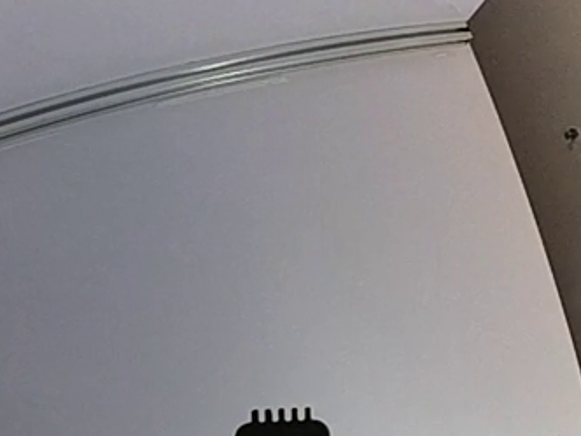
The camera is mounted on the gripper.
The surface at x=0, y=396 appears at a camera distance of 25.0 inches.
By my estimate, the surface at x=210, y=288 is 28.6 inches from the camera.
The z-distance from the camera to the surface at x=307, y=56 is 32.7 inches.
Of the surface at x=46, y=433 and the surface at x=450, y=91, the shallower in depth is the surface at x=46, y=433.
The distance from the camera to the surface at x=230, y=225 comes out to 29.7 inches.
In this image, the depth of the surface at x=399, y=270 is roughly 30.7 inches.
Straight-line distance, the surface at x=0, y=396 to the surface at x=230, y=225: 14.3 inches.
